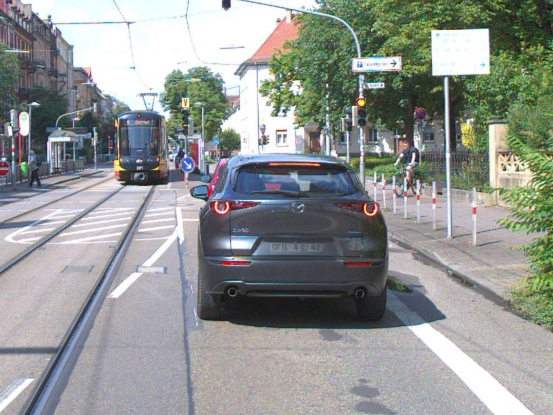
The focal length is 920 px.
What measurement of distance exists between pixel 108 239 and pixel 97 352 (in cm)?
945

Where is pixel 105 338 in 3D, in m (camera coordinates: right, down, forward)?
(-1.41, 1.03, 7.67)

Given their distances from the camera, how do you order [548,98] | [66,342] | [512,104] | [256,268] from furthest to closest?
[548,98]
[512,104]
[256,268]
[66,342]

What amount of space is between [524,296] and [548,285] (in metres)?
1.72

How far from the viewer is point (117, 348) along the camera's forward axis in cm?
741

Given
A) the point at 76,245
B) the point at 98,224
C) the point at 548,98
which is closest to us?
the point at 76,245

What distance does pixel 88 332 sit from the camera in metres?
7.96

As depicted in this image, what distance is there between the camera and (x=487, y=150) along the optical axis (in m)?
25.3

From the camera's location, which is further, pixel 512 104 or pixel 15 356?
pixel 512 104

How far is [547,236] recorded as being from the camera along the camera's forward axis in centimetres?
858

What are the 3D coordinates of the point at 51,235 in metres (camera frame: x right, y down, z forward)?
(-4.35, 0.51, 17.79)

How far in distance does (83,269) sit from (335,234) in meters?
5.17

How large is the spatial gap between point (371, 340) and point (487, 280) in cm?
448

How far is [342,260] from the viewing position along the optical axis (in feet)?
26.7

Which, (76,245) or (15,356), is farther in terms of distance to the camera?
(76,245)

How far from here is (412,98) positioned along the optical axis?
48.6 m

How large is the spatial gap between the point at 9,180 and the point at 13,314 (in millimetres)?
36524

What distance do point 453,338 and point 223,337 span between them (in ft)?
6.48

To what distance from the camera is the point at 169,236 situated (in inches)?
680

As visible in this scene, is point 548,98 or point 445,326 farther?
point 548,98

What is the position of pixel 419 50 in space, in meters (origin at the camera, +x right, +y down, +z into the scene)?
(5.40, -5.69, 34.85)

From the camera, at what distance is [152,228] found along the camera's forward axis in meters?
19.1

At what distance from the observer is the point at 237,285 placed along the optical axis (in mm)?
8313
